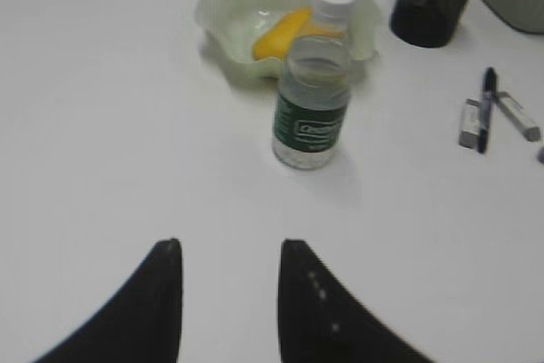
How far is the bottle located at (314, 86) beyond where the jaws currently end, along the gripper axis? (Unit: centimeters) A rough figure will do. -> Close to 29 cm.
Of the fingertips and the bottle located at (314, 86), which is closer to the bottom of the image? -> The fingertips are nearer the bottom of the image than the bottle located at (314, 86).
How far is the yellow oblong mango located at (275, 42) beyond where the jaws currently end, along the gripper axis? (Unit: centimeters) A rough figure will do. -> Close to 44 cm.
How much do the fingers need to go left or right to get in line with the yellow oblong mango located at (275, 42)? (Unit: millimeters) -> About 56 mm right, I think.
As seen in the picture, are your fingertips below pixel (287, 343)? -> No.
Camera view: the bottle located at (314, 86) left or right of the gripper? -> Right, judging by the image.
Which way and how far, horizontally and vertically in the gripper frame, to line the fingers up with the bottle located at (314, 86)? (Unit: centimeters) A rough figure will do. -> Go 7 cm right and 3 cm down.
